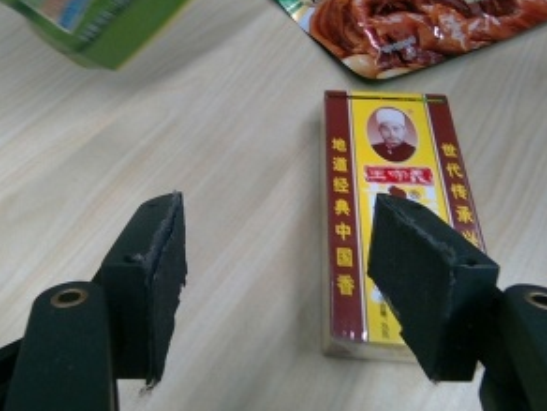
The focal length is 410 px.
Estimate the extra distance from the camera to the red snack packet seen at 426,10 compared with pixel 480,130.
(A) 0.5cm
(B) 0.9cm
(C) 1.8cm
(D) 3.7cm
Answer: D
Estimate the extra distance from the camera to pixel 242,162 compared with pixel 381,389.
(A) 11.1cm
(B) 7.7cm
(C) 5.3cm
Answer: C
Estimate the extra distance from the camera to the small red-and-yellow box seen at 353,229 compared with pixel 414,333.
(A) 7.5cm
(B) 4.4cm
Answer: A
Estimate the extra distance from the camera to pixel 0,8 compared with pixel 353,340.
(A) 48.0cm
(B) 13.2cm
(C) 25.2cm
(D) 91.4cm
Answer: B
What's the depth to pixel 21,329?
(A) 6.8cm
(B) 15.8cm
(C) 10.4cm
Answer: B
